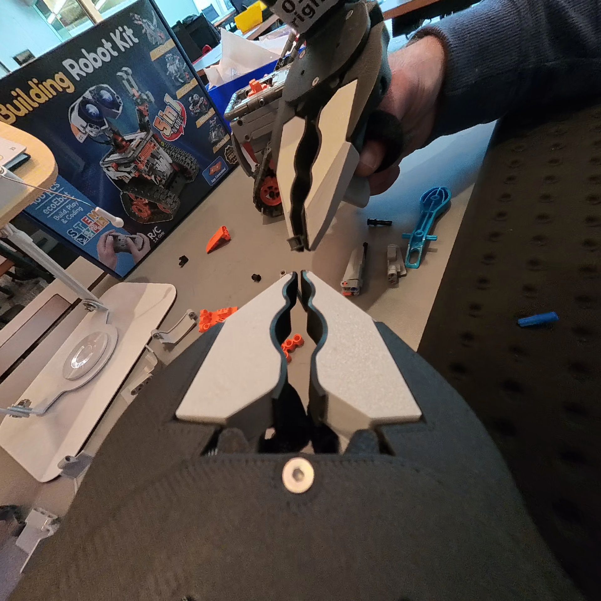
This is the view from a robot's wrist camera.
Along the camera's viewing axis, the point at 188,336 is 10.8 inches out.
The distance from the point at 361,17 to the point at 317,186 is 4.1 inches.
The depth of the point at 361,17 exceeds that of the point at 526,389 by 1.0 inches.
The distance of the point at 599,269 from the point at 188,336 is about 12.9 inches.
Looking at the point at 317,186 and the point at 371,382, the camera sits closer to the point at 371,382.
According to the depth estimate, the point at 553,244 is 6.4 inches from the camera.
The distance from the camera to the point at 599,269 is 5.8 inches.
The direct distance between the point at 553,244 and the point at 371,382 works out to 7.1 inches.
